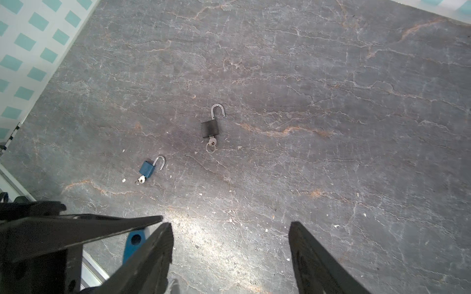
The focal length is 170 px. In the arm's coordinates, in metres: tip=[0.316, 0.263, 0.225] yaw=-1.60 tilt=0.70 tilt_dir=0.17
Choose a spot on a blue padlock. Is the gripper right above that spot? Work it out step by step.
Blue padlock: pixel (146, 170)
Spot straight below the gripper: (249, 196)
Offset right in the image ≈ -0.206 m
Offset up in the image ≈ 0.046 m
Image right, in the arm's axes = (cos(yaw), sin(yaw)) = (cos(-1.60), sin(-1.60)) = (-0.029, -1.000)
Image up, in the arm's axes = (-sin(yaw), cos(yaw)) = (1.000, -0.029)
Move = offset right × image right + offset up × image up = -0.206 × (-0.029, -1.000) + 0.046 × (1.000, -0.029) = (0.052, 0.205) m
Target = tip + move = (0.316, 0.263) + (0.052, 0.205) = (0.368, 0.468) m
Length of the move = √(0.052² + 0.205²) = 0.211 m
Lined up (within 0.02 m)? 0.211 ≥ 0.02, so no
